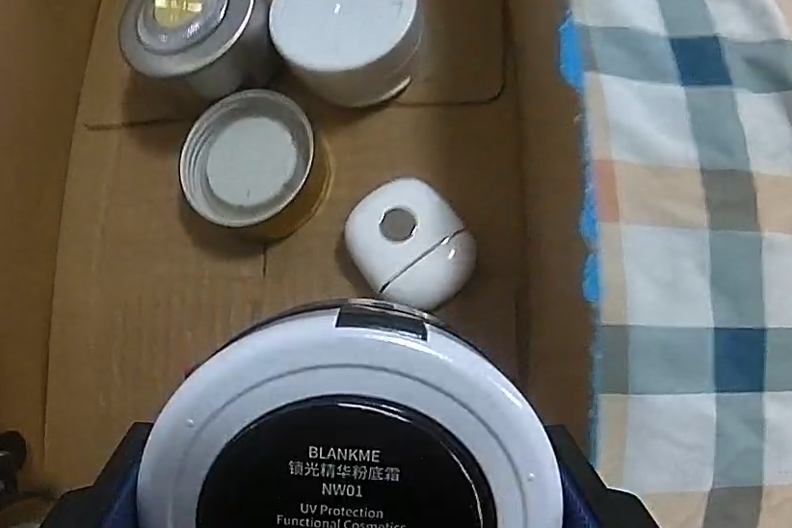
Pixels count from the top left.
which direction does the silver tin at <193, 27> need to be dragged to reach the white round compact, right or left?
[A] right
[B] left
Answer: A
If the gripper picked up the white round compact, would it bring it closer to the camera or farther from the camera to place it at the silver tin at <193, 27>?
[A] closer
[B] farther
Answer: B
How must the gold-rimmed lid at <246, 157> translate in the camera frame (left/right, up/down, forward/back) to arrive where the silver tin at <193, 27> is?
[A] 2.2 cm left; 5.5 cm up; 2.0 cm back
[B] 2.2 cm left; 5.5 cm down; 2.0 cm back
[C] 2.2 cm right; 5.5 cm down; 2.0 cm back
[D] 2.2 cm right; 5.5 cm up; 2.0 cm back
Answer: A
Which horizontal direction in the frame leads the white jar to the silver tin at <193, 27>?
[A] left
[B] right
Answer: A
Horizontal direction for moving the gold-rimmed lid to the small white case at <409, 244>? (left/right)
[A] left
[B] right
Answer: B
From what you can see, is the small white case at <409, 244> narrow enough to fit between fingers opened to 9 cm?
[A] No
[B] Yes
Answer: B
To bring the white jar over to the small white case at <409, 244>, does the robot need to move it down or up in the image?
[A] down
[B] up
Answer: A
